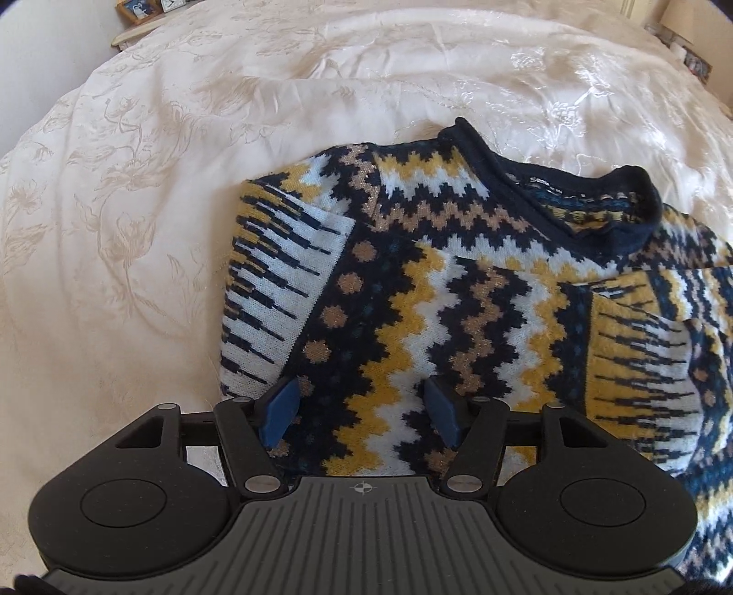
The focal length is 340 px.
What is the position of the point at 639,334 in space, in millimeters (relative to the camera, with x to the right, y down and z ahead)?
(163, 17, 151)

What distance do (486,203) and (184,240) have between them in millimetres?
190

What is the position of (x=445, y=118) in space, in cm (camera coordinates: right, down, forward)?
(6.6, -14.9, 23.7)

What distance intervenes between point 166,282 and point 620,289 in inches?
10.89

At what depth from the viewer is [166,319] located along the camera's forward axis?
16.6 cm

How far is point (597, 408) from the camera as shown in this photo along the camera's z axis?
0.137 meters

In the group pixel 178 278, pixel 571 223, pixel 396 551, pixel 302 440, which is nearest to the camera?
pixel 396 551

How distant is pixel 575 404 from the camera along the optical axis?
0.456 feet

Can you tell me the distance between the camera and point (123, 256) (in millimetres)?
180

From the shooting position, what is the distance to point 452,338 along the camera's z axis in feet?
0.514

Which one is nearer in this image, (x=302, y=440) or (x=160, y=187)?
(x=302, y=440)

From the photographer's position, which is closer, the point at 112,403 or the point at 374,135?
the point at 112,403

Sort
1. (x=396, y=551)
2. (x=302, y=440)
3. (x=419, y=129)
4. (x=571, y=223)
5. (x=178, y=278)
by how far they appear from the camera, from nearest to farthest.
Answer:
(x=396, y=551) < (x=302, y=440) < (x=178, y=278) < (x=571, y=223) < (x=419, y=129)

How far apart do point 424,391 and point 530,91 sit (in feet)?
1.065

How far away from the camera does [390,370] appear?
152 millimetres

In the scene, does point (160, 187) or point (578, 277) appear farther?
point (160, 187)

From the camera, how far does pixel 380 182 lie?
0.199 meters

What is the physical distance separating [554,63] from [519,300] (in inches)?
16.12

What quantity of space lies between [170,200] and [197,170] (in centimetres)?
2.9

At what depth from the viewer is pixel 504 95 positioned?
262mm

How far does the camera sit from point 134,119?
0.272 meters

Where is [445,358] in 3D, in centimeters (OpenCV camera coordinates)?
(3.8, 2.4, 15.3)

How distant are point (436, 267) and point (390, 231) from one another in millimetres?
33
